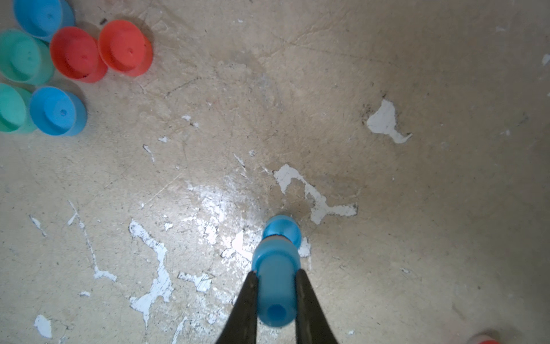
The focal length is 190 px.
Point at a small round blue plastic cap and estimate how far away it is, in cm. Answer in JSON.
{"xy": [281, 225], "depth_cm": 12.4}
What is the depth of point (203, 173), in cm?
12.8
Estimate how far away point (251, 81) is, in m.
0.121
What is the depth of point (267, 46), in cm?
11.9
